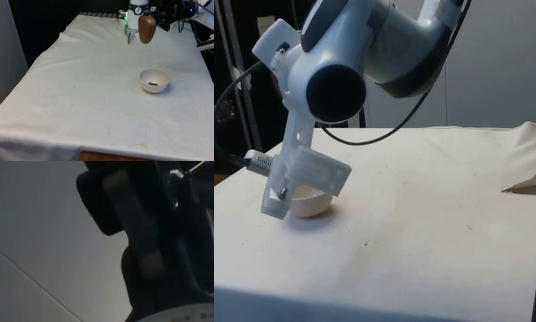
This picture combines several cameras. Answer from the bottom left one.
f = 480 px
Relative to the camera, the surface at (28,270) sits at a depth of 1.50 metres.
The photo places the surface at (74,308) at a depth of 1.64 metres.
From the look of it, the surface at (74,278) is 1.59 metres from the camera.
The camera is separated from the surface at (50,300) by 1.58 metres.
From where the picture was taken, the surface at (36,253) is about 1.49 metres away.
